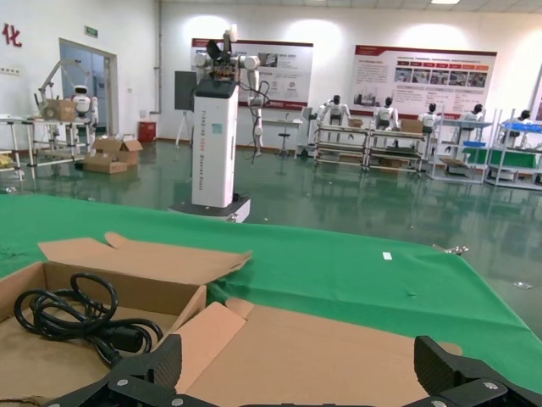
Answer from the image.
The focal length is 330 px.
Operator: Which of the spot at pixel (146, 200) and the spot at pixel (26, 300) is at the front, depth-wise?
Robot: spot at pixel (26, 300)
Operator: Estimate how far from the lens the spot at pixel (430, 175) is. In m, please. Digits only.
Robot: 5.86
Operator: Depth to the spot at pixel (75, 176), please. In m, please. Digits only.
Robot: 4.27
Operator: please estimate depth for the spot at pixel (154, 113)
In m, please. Digits only.
Robot: 7.04
Operator: i need the depth for the spot at pixel (333, 278)
In m, please. Digits only.
Robot: 0.59
Operator: Depth estimate for the spot at pixel (510, 281), please. In m, please. Digits only.
Robot: 2.38
